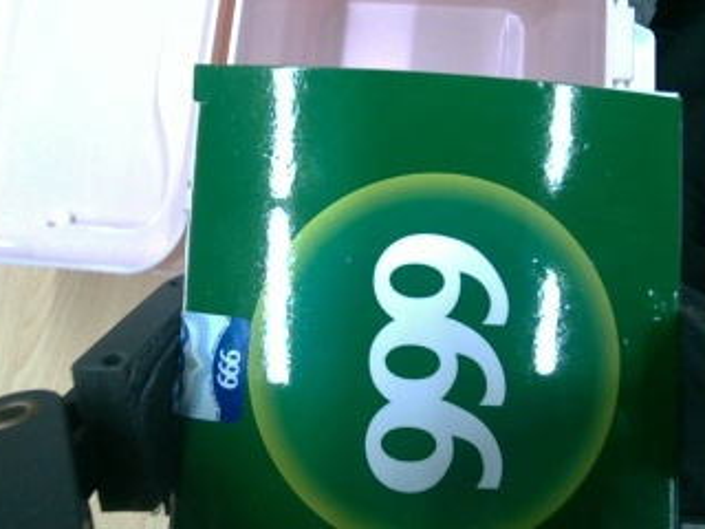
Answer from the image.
Give the depth of point column 245, row 91 relative to the camera. Report lengths in centimetres. No need to be exact.
Answer: approximately 8 cm
For this image, is the camera closer to point column 29, row 157 or not, when compared with the green carton at column 437, row 298? Yes or no?
Answer: no
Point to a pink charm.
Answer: can't see any pink charm
So how far away from us is point column 413, row 106 in this picture? Report lengths in centimetres. No need to be exact.
Answer: approximately 7 cm
